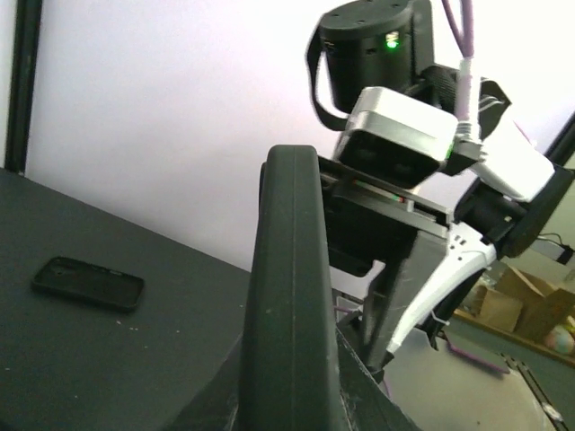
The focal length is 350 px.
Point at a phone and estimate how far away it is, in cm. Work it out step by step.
Location: (73, 278)
Edges: (39, 271), (140, 295)
Size in the image = √((140 − 39)² + (295 − 271)²) = 104 px
Actual size ≈ 15.2 cm
Depth = focal length × actual size ÷ size in the image = 350 × 15.2 ÷ 104 = 51.2 cm
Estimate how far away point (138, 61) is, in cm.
68.4
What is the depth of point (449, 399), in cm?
5.8
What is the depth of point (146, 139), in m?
0.739
